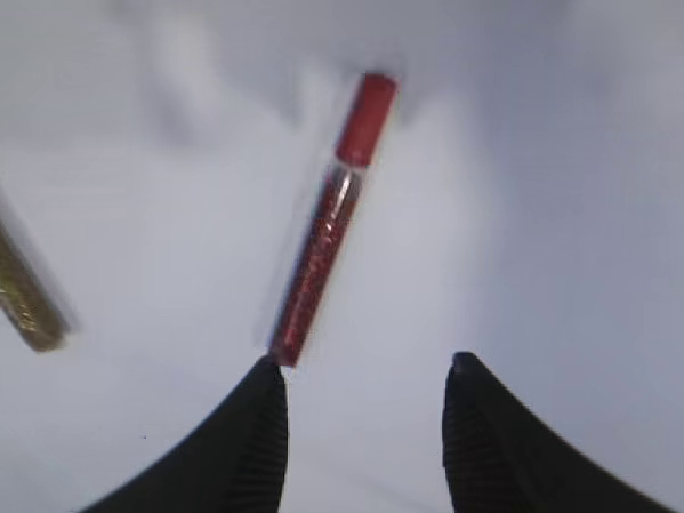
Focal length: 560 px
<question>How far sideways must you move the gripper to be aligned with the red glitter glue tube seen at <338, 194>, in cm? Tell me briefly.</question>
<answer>Maybe 0.7 centimetres to the left.</answer>
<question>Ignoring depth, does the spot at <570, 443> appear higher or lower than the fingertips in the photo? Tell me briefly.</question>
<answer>The spot at <570, 443> is lower in the photo.</answer>
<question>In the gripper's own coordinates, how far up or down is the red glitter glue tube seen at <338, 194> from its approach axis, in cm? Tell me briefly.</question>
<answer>Move 0.6 centimetres up.</answer>
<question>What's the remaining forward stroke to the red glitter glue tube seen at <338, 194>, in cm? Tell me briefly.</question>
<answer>The red glitter glue tube seen at <338, 194>: 10.1 centimetres.</answer>
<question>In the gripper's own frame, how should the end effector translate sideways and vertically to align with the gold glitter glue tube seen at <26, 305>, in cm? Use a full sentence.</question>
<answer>It's 13.5 centimetres to the left and 4.2 centimetres down in the gripper's frame.</answer>
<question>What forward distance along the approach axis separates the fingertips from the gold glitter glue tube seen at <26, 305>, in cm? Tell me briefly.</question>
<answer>It's 10.5 centimetres.</answer>
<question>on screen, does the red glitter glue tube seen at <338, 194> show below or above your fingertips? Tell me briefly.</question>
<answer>The red glitter glue tube seen at <338, 194> appears above the fingertips in the picture.</answer>
